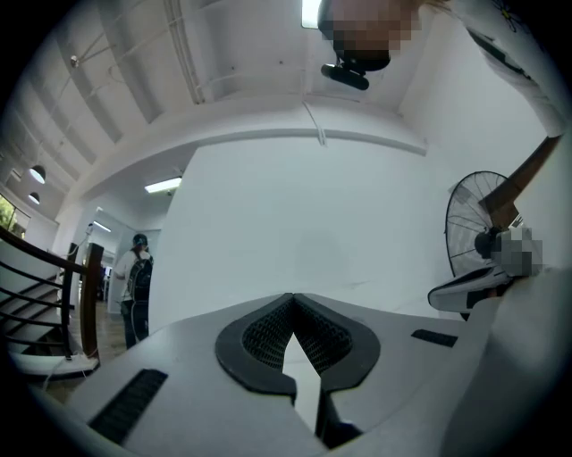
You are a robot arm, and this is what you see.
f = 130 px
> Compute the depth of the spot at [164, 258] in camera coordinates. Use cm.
roughly 54.5 cm
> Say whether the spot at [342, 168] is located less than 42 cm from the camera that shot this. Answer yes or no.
no
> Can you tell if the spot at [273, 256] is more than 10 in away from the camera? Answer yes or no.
yes
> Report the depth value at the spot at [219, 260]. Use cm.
roughly 55.6 cm
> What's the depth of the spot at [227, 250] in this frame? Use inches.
roughly 22.7 in
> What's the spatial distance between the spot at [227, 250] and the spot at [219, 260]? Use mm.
roughly 57 mm
